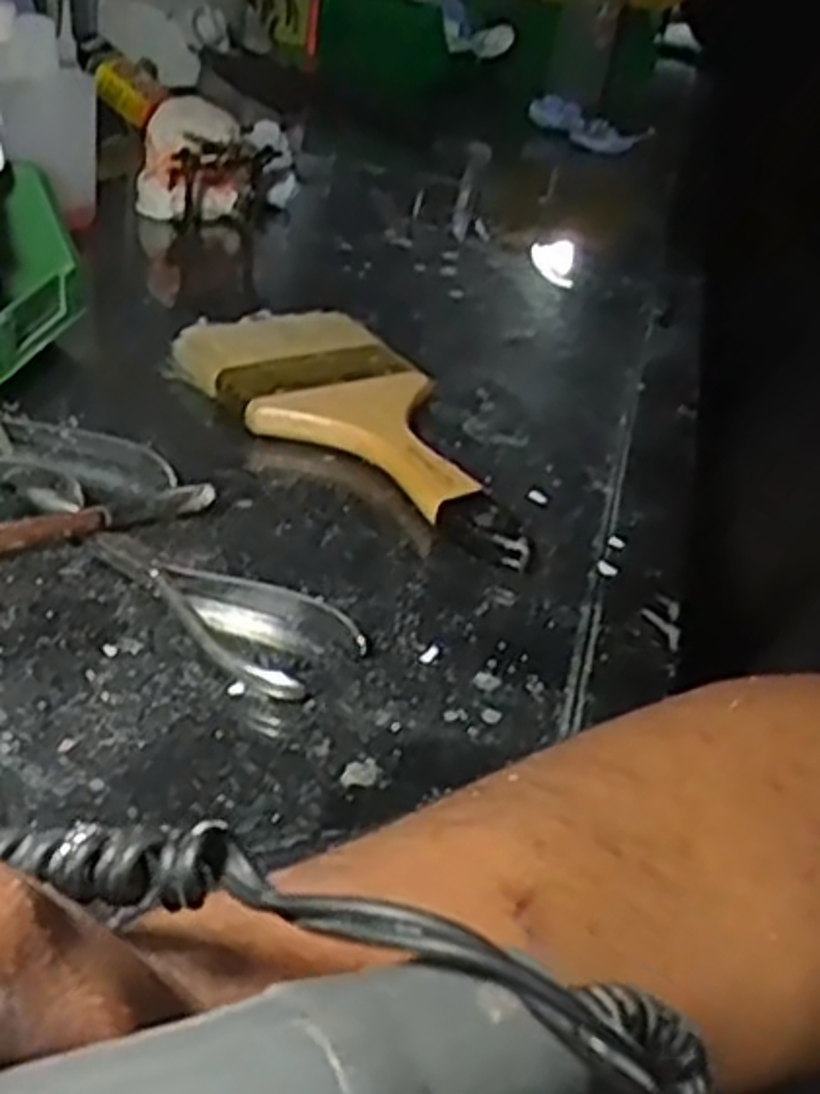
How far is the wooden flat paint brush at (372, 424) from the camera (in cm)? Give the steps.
Edge pixels: (171, 346), (532, 542)
True span parallel to the image plane ≈ 18.9 cm
Apparent span = √((532 − 171)² + (542 − 346)²) = 411 px
Focal length ≈ 1170 px
Distance from the camera = focal length × true span / apparent span = 1170 × 18.9 / 411 = 53.8 cm
